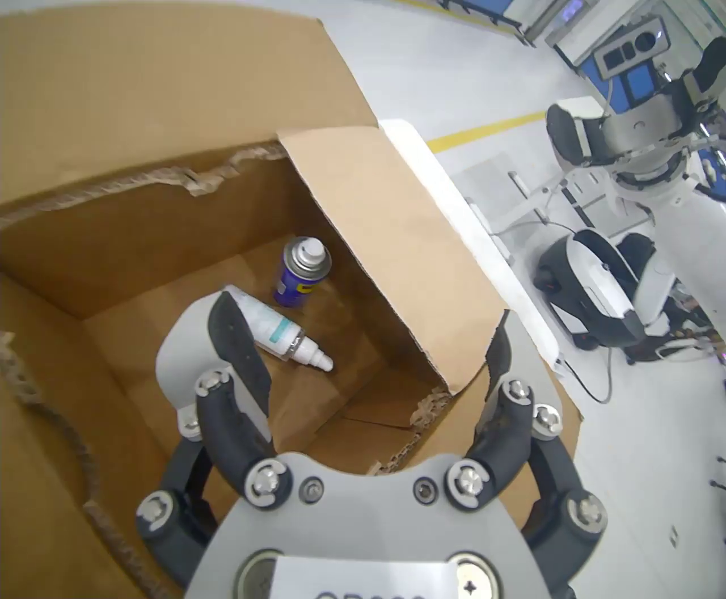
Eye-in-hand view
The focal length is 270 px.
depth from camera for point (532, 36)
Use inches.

164.6 inches.

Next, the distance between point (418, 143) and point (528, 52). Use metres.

5.387 metres.

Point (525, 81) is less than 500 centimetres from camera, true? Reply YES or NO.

YES.

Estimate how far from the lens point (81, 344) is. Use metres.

0.207 metres.

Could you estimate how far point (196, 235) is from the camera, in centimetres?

23.4 centimetres.

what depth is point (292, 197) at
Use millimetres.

271 millimetres.

